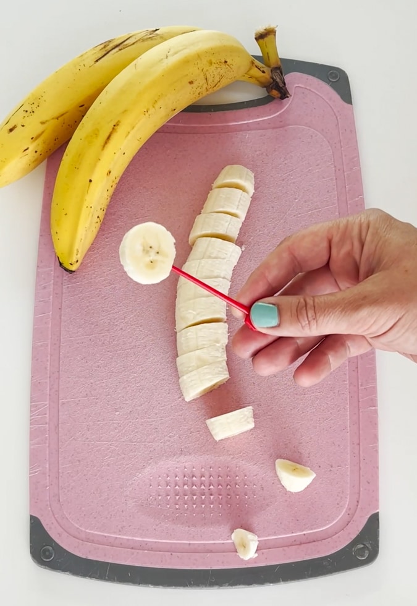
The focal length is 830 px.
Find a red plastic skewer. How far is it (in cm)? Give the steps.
Position in the image: (218, 295)
Edge pixels: (172, 265), (256, 328)
Size in the image = sqrt((256 - 172)^2 + (328 - 265)^2) = 105 px
Actual size: about 5.6 cm
Depth = focal length * actual size / size in the image = 830 * 5.6 / 105 = 44.3 cm
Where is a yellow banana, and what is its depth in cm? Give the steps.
Position in the image: (134, 127)
Edge pixels: (50, 229), (215, 32)
Size in the image = sqrt((215 - 50)^2 + (229 - 32)^2) = 257 px
Actual size: about 16.0 cm
Depth = focal length * actual size / size in the image = 830 * 16.0 / 257 = 51.7 cm
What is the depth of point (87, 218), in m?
0.518
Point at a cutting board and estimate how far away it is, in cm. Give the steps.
Position in the image: (130, 394)
Edge pixels: (164, 583), (286, 64)
Size in the image = sqrt((286 - 164)^2 + (583 - 64)^2) = 533 px
Actual size: about 34.9 cm
Depth = focal length * actual size / size in the image = 830 * 34.9 / 533 = 54.3 cm
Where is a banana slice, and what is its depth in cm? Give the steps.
Position in the image: (147, 253)
Edge pixels: (145, 283), (149, 221)
Size in the image = sqrt((149 - 145)^2 + (283 - 221)^2) = 62 px
Actual size: about 3.3 cm
Depth = focal length * actual size / size in the image = 830 * 3.3 / 62 = 44.2 cm
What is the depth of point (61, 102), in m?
0.528
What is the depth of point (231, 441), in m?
0.540
